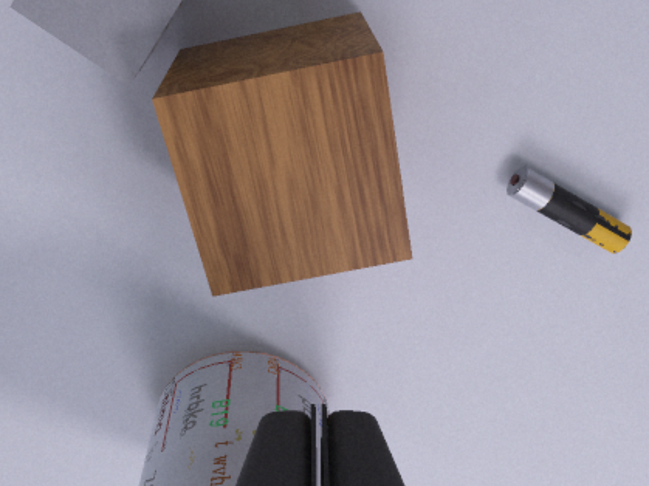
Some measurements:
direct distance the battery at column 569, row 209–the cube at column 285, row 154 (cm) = 10.6
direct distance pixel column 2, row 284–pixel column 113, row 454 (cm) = 8.3
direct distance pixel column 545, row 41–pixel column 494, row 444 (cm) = 15.8
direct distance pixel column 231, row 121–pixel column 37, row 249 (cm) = 10.7
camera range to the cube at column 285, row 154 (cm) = 17.6
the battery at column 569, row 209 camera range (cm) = 23.5
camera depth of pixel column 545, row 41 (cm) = 22.2
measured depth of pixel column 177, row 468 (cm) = 21.2
